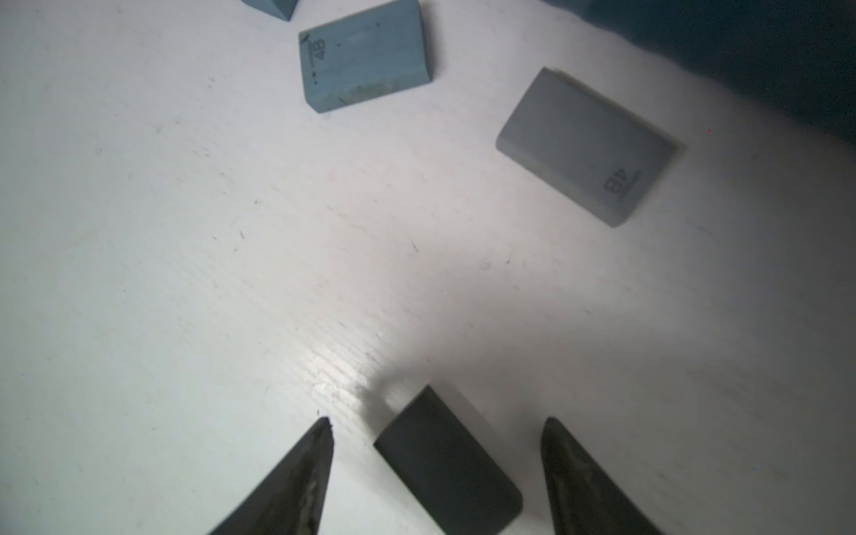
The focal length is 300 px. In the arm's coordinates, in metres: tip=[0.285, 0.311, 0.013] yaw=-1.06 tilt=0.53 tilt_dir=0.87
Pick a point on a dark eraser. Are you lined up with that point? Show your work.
Dark eraser: at (471, 498)
Where the gripper would land: (433, 435)
Gap right in the image ≈ 0.011 m
Gap up in the image ≈ -0.017 m
Image right, in the arm's axes = (cos(yaw), sin(yaw)) = (cos(-1.06), sin(-1.06)) = (0.489, -0.872)
Image up, in the arm's axes = (-sin(yaw), cos(yaw)) = (0.872, 0.489)
Move = gap right * image right + gap up * image up = 0.011 * (0.489, -0.872) + (-0.017) * (0.872, 0.489) = (-0.009, -0.018) m
New position = tip + move = (0.285, 0.311) + (-0.009, -0.018) = (0.276, 0.293) m
Length of the move = sqrt((-0.009)^2 + (-0.018)^2) = 0.02012 m
Lined up (within 0.02 m)? 0.02012 >= 0.02, so no
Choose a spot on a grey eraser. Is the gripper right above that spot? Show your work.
Grey eraser: at (590, 149)
Where the gripper would land: (433, 435)
Gap right in the image ≈ 0.046 m
Gap up in the image ≈ 0.082 m
Image right, in the arm's axes = (cos(yaw), sin(yaw)) = (cos(-1.06), sin(-1.06)) = (0.489, -0.872)
Image up, in the arm's axes = (-sin(yaw), cos(yaw)) = (0.872, 0.489)
Move = gap right * image right + gap up * image up = 0.046 * (0.489, -0.872) + 0.082 * (0.872, 0.489) = (0.094, 0.000) m
New position = tip + move = (0.285, 0.311) + (0.094, 0.000) = (0.379, 0.311) m
Length of the move = sqrt(0.094^2 + 0.000^2) = 0.094 m
Lined up (within 0.02 m)? 0.094 >= 0.02, so no
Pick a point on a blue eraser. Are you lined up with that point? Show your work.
Blue eraser: at (364, 58)
Where the gripper would land: (433, 435)
Gap right in the image ≈ -0.023 m
Gap up in the image ≈ 0.115 m
Image right, in the arm's axes = (cos(yaw), sin(yaw)) = (cos(-1.06), sin(-1.06)) = (0.489, -0.872)
Image up, in the arm's axes = (-sin(yaw), cos(yaw)) = (0.872, 0.489)
Move = gap right * image right + gap up * image up = -0.023 * (0.489, -0.872) + 0.115 * (0.872, 0.489) = (0.089, 0.076) m
New position = tip + move = (0.285, 0.311) + (0.089, 0.076) = (0.374, 0.387) m
Length of the move = sqrt(0.089^2 + 0.076^2) = 0.117 m
Lined up (within 0.02 m)? 0.117 >= 0.02, so no
